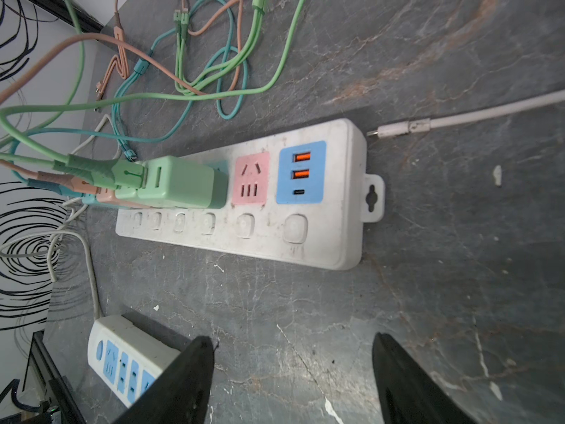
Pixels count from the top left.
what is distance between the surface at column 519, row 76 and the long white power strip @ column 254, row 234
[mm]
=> around 159mm
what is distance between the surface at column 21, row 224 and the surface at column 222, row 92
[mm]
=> around 652mm
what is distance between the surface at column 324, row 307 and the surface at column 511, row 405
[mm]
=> around 91mm
